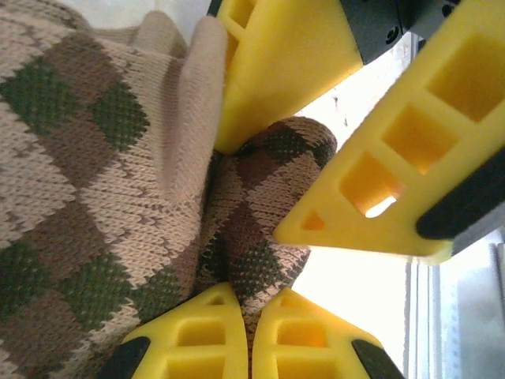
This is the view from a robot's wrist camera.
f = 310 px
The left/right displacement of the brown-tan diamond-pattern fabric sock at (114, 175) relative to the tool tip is 31 millimeters to the left.
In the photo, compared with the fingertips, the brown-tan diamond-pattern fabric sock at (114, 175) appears higher.
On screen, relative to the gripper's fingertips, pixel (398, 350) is lower.
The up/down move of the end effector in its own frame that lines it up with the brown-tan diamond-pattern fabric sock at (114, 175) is 44 millimeters up.
